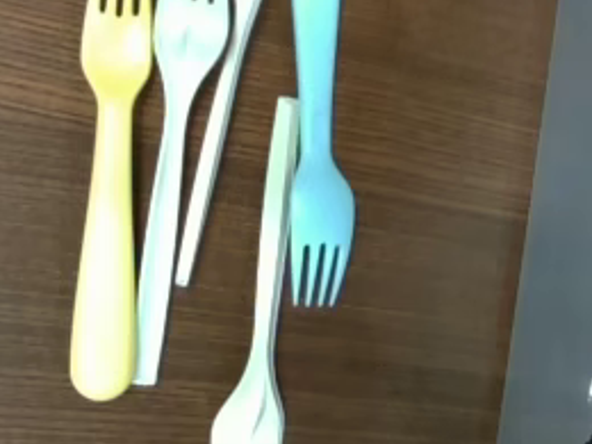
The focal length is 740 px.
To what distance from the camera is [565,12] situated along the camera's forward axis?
0.331 metres

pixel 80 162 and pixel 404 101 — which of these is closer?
pixel 80 162

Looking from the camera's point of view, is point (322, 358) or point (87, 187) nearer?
point (87, 187)

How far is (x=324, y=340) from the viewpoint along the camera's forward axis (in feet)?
0.928

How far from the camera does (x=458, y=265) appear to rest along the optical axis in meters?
0.305

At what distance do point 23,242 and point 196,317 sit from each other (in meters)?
0.067

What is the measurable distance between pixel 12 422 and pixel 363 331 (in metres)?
0.131

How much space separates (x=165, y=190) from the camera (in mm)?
264

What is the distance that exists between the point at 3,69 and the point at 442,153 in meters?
0.174

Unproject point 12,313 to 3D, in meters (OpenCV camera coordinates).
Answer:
(-0.097, 0.031, 0.247)

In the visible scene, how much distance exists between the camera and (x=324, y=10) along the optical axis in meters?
0.290

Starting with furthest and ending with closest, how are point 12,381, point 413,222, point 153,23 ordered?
point 413,222 → point 153,23 → point 12,381

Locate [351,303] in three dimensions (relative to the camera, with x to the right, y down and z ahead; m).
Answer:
(0.021, 0.031, 0.288)

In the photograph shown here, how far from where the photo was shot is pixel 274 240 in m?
0.275

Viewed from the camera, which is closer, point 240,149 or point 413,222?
point 240,149

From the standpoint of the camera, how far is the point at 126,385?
0.832ft

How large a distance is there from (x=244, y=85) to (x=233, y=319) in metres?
0.089

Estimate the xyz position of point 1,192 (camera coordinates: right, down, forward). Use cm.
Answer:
(-10.2, -1.0, 24.9)

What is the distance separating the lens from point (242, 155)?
10.97 inches

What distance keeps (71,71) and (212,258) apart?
85 millimetres

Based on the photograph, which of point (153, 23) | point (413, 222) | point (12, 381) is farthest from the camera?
point (413, 222)

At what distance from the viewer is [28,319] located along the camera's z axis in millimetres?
248

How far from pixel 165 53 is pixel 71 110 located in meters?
0.039
